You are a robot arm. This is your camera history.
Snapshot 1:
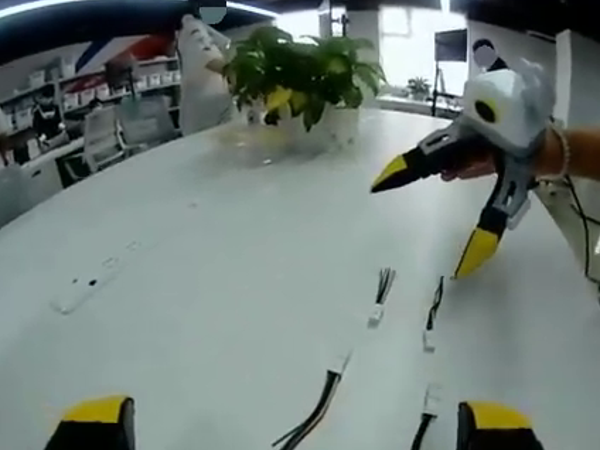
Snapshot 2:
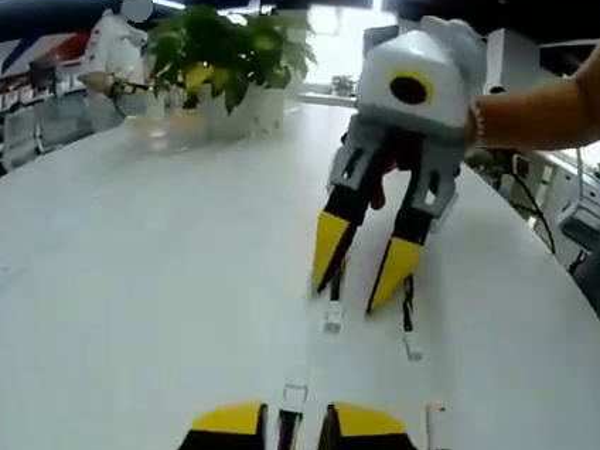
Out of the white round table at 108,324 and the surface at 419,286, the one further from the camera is the surface at 419,286.
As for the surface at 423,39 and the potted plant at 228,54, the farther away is the potted plant at 228,54.
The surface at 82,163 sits 51.0cm from the camera.
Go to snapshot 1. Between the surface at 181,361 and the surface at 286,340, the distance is 8.4cm.
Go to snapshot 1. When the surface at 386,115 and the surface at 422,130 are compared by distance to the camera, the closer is the surface at 422,130.
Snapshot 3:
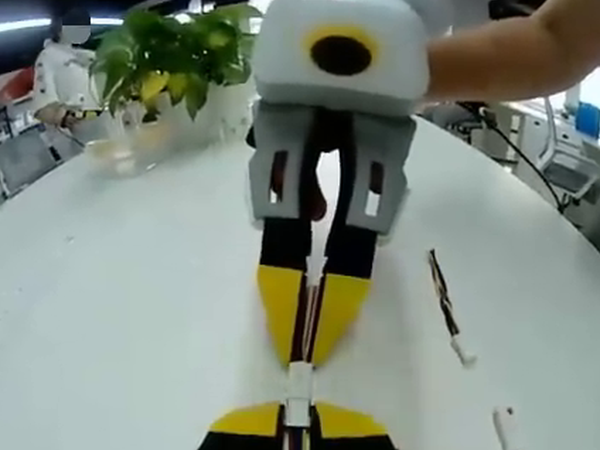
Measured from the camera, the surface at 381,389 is 12.2cm away.
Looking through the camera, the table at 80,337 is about 15.4cm away.
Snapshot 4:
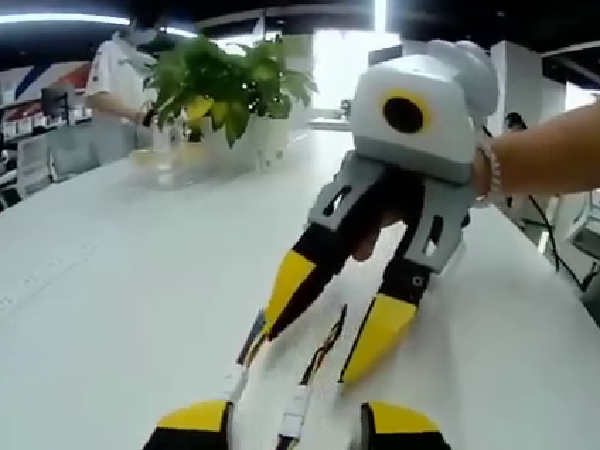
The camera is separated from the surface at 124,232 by 34.6cm.
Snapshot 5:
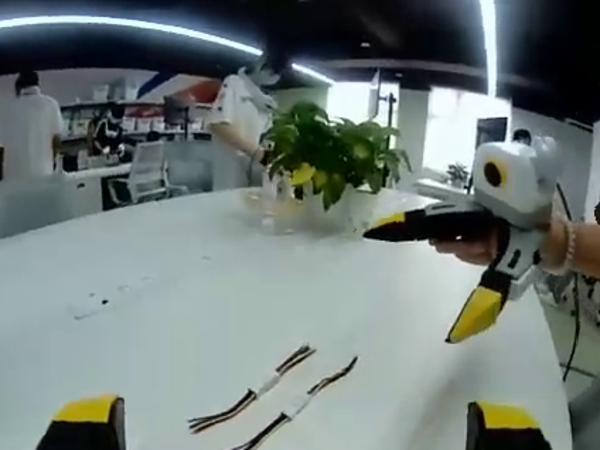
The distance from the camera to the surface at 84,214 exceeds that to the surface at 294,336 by 187.2cm.
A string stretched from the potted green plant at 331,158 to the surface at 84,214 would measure 252.3cm.
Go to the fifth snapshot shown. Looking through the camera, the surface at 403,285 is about 48.8cm away.
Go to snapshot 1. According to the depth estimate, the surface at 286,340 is 21.8cm from the camera.
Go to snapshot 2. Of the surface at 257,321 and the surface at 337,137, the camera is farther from the surface at 337,137.
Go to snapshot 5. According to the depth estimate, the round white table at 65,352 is 23.4cm from the camera.
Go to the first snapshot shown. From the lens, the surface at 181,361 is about 19.9cm away.
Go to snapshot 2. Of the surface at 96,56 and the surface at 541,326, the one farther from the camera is the surface at 96,56.
